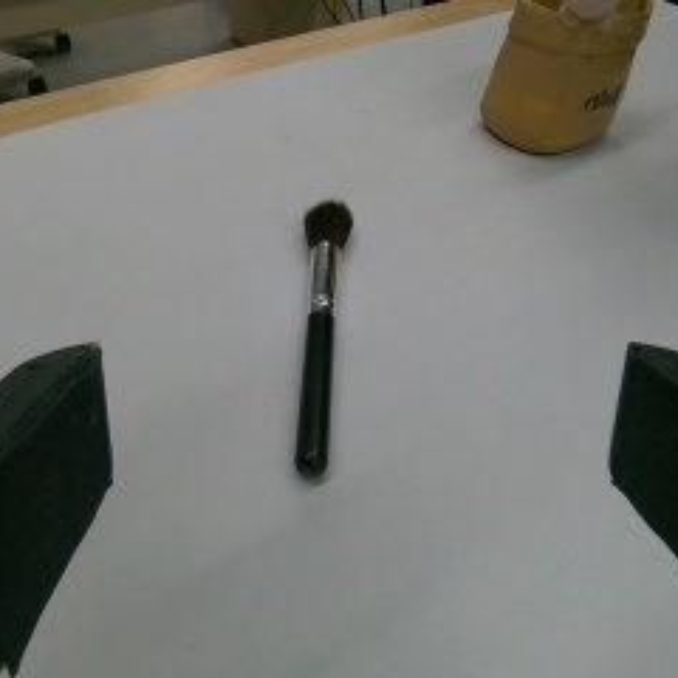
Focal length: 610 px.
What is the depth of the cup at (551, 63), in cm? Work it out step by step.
Actual size ~ 7.4 cm
Edge pixels: (500, 45), (623, 89)
Size in the image = sqrt((623 - 500)**2 + (89 - 45)**2) = 131 px
Depth = focal length * actual size / size in the image = 610 * 7.4 / 131 = 34.5 cm
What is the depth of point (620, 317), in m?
0.270
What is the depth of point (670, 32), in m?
0.523
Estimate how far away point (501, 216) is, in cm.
32.6
